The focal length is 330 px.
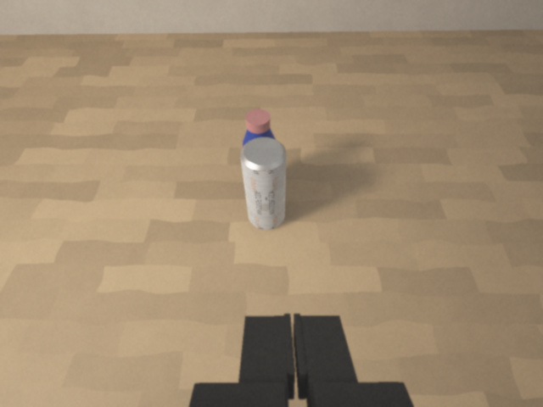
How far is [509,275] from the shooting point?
1.382ft

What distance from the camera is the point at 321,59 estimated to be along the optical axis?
720 mm

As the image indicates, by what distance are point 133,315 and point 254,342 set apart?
355 mm

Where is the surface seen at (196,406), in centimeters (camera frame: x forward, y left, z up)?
(7.8, 1.8, -4.9)

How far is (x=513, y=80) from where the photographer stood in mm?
665

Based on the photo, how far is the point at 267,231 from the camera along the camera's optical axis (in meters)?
0.466

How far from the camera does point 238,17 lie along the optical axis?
2.517 ft

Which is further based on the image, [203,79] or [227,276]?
[203,79]

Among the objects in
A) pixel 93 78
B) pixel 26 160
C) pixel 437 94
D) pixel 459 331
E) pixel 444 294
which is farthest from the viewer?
pixel 93 78

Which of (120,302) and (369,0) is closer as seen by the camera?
(120,302)

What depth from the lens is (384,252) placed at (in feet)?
1.456

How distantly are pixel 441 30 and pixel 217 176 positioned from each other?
67.1 centimetres

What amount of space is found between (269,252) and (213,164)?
18.7 cm

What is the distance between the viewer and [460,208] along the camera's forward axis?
48.4 cm

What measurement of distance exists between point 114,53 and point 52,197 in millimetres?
410

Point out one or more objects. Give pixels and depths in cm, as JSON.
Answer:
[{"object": "can", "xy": [265, 181], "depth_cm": 37.6}]

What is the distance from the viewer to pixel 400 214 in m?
0.479

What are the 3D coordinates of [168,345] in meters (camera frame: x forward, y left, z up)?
(0.379, 0.119, -0.164)
